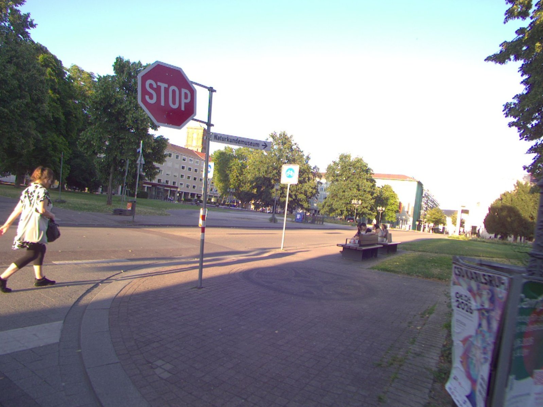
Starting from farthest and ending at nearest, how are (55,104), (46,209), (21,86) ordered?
(55,104)
(21,86)
(46,209)

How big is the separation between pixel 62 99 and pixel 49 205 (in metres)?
39.3

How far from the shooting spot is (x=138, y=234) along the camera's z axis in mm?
11419

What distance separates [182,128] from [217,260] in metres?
4.53

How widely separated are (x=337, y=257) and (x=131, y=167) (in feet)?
49.9

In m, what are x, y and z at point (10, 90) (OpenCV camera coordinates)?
(-20.87, -8.69, 27.46)

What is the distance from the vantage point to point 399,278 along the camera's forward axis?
8187mm

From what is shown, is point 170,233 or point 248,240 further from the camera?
point 248,240

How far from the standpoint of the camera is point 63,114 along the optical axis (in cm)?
3812

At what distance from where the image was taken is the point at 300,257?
34.4 feet

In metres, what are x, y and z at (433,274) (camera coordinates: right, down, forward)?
(4.21, 1.77, 8.55)

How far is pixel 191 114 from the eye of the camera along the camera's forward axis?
17.0ft

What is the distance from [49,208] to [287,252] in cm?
783

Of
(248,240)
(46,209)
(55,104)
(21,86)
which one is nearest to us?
(46,209)

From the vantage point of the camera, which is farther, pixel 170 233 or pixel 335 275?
pixel 170 233

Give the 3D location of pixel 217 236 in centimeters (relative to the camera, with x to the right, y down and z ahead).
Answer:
(-224, 135, 1404)

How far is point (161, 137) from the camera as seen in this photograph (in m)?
22.7

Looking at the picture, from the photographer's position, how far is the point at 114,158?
2195 centimetres

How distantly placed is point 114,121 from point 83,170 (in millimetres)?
29745

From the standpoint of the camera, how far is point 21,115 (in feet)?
91.8

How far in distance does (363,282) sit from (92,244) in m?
6.72

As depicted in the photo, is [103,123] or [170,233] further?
[103,123]

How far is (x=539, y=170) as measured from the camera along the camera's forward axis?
32.9 ft
